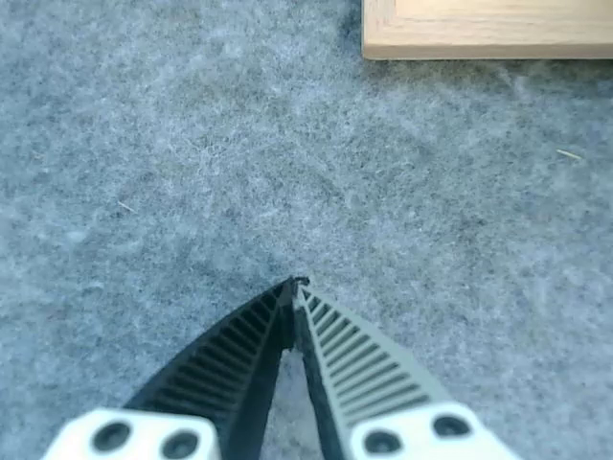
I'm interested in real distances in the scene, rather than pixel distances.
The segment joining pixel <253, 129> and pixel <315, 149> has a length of 2.1 cm.
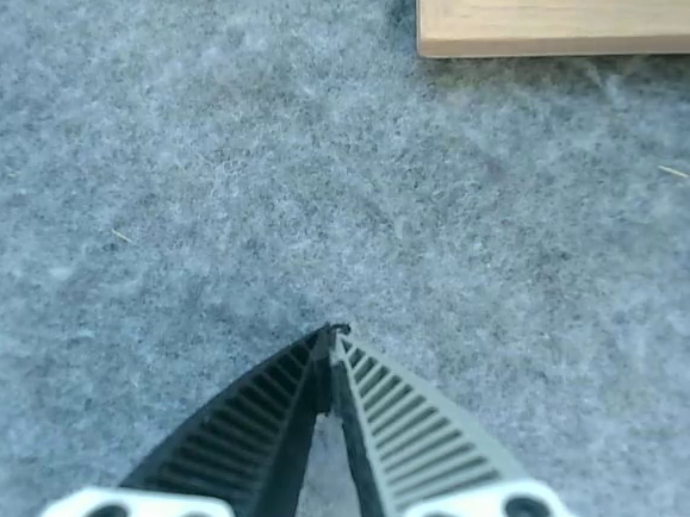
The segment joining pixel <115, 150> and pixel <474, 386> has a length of 10.8 cm.
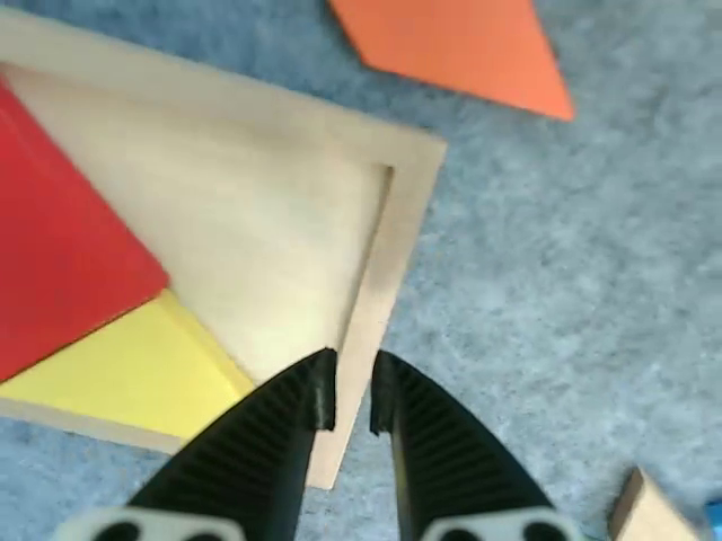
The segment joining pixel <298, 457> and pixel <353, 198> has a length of 6.6 cm.
